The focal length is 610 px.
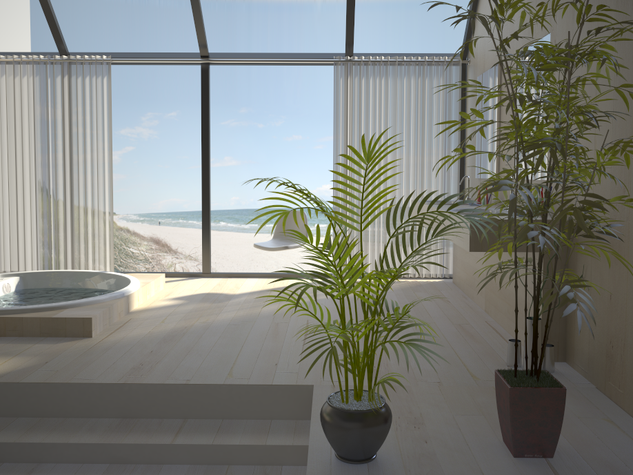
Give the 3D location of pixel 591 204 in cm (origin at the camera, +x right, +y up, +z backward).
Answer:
(83, 10, -183)

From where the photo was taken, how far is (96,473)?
267cm

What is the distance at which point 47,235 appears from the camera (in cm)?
589

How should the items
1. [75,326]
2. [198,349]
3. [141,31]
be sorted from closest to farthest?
1. [198,349]
2. [75,326]
3. [141,31]

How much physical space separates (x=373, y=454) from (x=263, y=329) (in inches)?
75.5

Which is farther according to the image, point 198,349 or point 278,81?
point 278,81

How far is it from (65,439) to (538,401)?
2.02 metres

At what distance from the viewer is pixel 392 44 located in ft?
50.8

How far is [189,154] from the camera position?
15.7m

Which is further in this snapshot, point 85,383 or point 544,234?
point 85,383

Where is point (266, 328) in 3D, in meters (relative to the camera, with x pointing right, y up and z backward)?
(-0.33, -0.59, -4.04)

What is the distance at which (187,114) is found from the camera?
15.6 m

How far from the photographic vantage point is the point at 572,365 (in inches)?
127

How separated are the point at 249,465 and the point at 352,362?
0.89 metres

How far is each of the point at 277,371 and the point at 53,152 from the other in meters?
3.78

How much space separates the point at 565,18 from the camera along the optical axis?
3263mm

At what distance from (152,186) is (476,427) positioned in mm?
14014

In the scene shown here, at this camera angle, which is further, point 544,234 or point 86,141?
point 86,141

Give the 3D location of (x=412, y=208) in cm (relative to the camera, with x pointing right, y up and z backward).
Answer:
(34, 10, -216)

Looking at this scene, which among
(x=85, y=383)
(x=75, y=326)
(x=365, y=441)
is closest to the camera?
(x=365, y=441)

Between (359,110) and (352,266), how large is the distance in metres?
3.70

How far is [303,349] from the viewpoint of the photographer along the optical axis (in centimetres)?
356

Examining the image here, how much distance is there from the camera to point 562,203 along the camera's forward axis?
6.79 ft
